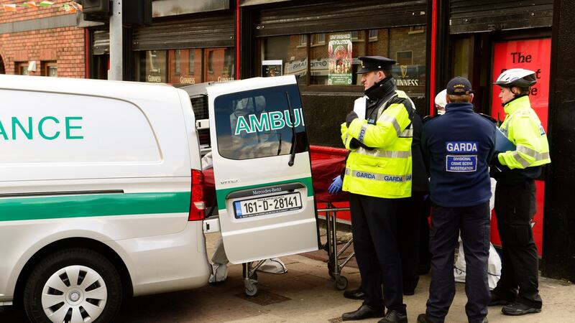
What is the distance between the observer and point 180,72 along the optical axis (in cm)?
1272

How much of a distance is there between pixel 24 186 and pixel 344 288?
2.92m

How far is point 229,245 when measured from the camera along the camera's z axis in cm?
580

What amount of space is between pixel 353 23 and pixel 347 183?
4.06m

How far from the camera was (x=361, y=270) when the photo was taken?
578 cm

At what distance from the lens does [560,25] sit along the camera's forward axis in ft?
21.5

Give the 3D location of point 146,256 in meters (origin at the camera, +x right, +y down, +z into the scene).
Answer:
(-1.01, 0.68, 5.46)

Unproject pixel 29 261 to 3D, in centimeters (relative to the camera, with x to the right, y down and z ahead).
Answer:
(-178, 69, 526)

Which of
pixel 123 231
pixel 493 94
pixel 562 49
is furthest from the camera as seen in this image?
pixel 493 94

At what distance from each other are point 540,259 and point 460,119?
238 cm

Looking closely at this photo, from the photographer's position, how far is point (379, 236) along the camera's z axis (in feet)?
18.3

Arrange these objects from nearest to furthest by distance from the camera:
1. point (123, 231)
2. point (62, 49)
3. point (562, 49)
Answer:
point (123, 231) < point (562, 49) < point (62, 49)

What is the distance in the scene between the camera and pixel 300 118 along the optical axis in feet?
19.9

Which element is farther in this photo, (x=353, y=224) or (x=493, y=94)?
(x=493, y=94)

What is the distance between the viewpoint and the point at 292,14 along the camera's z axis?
1024 cm

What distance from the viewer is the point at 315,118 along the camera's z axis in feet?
32.6

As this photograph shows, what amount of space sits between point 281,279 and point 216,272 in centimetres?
69

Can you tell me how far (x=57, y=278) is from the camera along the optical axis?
17.2 feet

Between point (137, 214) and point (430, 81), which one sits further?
point (430, 81)

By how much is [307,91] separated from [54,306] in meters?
5.55

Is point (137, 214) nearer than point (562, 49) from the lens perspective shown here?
Yes

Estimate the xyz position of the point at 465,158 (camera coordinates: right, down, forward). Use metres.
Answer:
(1.23, -0.02, 5.27)

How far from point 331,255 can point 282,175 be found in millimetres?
1193
